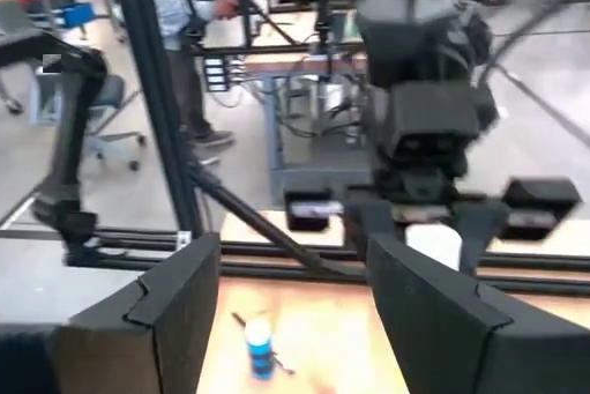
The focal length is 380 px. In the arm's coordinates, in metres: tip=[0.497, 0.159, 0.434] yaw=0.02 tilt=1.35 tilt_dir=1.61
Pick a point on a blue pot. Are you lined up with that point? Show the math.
Blue pot: pixel (259, 347)
Where the gripper would land if it went straight down: below the image
Offset right in the image ≈ -0.053 m
Offset up in the image ≈ 0.209 m
Image right, in the arm's axes = (cos(yaw), sin(yaw)) = (cos(0.02), sin(0.02)) = (1.000, 0.020)
Image up, in the arm's axes = (-sin(yaw), cos(yaw)) = (-0.020, 1.000)
Move = offset right × image right + offset up × image up = -0.053 × (1.000, 0.020) + 0.209 × (-0.020, 1.000) = (-0.057, 0.208) m
Goal = tip + move = (0.497, 0.159) + (-0.057, 0.208) = (0.440, 0.367) m
Length of the move = √((-0.057)² + 0.208²) = 0.216 m
Lined up (within 0.02 m)? 0.216 ≥ 0.02, so no
